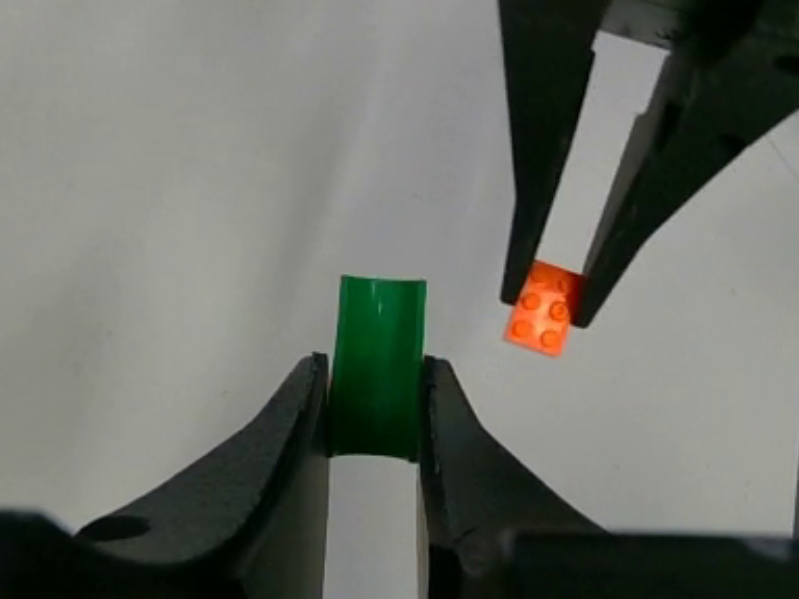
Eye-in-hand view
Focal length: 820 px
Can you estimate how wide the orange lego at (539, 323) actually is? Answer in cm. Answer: 1.4
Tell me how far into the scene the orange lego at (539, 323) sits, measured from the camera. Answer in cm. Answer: 22.1
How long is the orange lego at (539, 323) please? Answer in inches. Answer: 0.9
